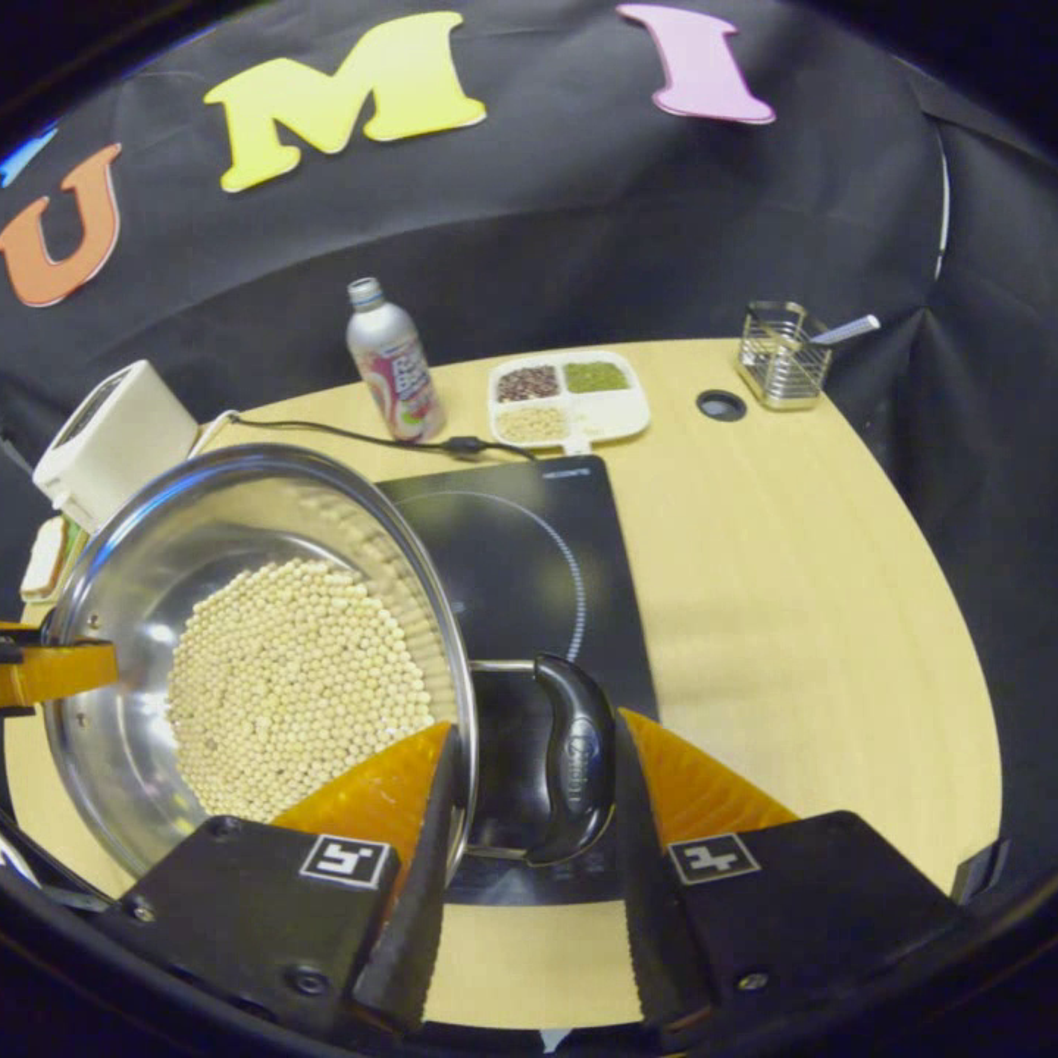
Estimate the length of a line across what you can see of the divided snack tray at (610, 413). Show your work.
Actual size: about 16.4 cm
Opposite edges: (488, 411), (644, 394)
Size in pixels = sqrt((644 - 488)^2 + (411 - 394)^2) = 157 px
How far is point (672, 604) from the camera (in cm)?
33.1
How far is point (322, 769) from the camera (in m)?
0.177
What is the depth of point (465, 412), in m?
0.511
